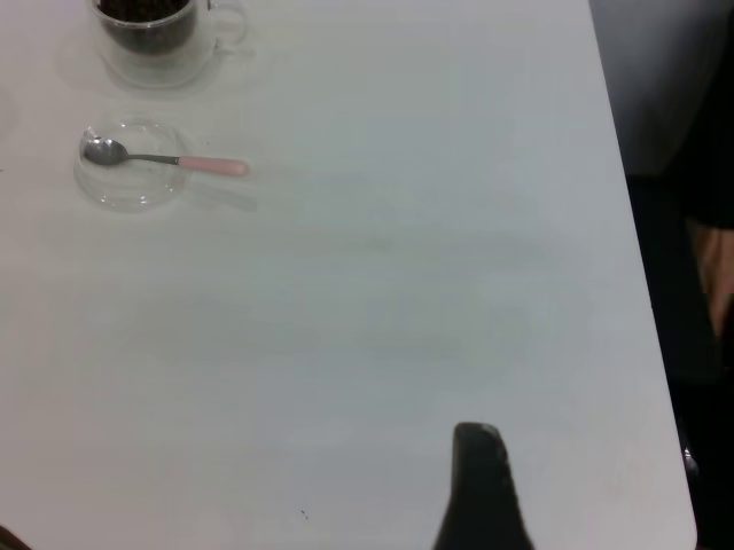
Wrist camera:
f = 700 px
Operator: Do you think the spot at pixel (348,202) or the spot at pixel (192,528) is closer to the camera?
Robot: Depth-wise, of the spot at pixel (348,202) and the spot at pixel (192,528), the nearer is the spot at pixel (192,528).
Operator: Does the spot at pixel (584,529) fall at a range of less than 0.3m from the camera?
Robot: no
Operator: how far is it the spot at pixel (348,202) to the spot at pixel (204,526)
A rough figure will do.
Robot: The spot at pixel (204,526) lies at a distance from the spot at pixel (348,202) of about 0.26m.
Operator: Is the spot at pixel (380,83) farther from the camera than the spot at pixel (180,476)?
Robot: yes
